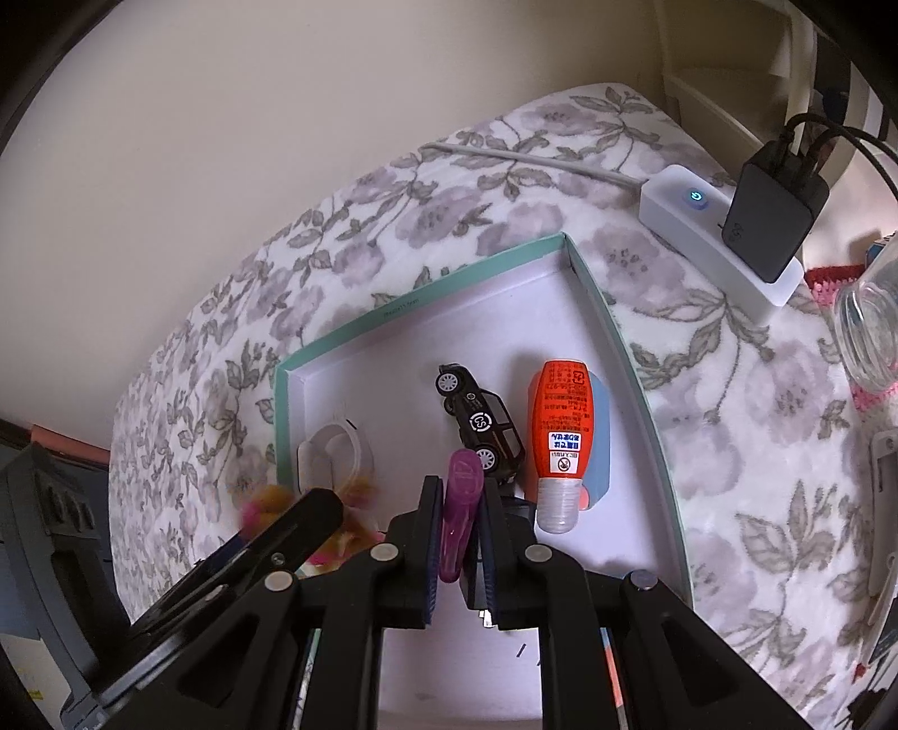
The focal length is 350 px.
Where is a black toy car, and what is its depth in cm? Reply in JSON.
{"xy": [488, 432], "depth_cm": 16.6}
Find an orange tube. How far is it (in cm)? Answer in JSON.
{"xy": [562, 419], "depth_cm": 14.2}
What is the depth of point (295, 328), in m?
0.296
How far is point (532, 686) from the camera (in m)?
0.144
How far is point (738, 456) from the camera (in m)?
0.138
